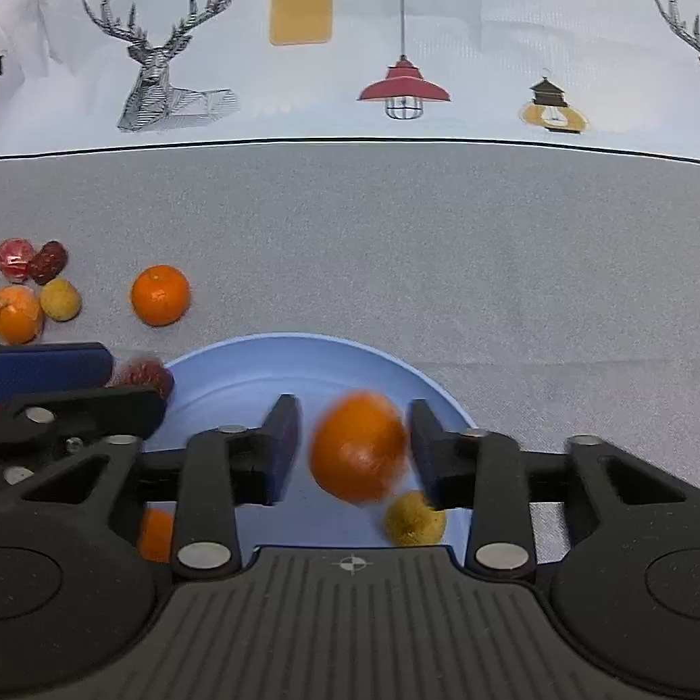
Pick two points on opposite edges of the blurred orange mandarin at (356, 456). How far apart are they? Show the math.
Real size ≈ 3.4 cm
Edges: (351, 504), (365, 390)
Apparent size = √((365 − 351)² + (504 − 390)²) = 115 px
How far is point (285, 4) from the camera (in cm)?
43.8
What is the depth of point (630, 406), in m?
0.241
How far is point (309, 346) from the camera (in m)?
0.249
